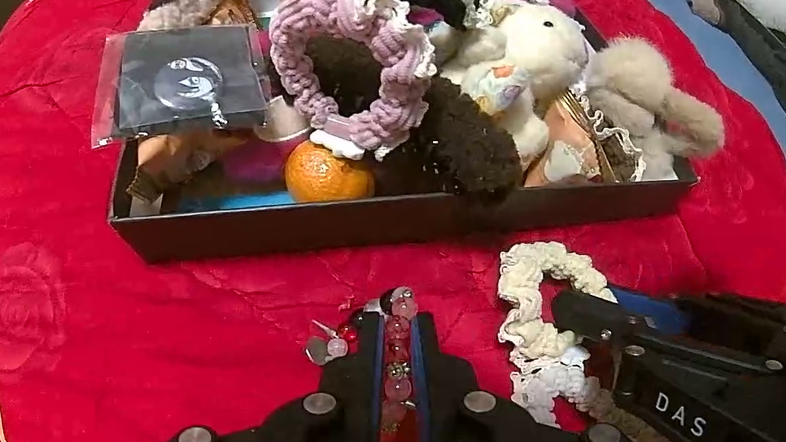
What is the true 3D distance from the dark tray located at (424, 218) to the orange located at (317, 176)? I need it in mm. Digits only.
49

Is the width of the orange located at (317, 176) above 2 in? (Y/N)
N

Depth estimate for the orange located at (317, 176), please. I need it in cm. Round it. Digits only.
16

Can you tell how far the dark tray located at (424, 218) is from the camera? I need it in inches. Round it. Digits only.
7

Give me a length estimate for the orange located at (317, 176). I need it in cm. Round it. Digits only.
4

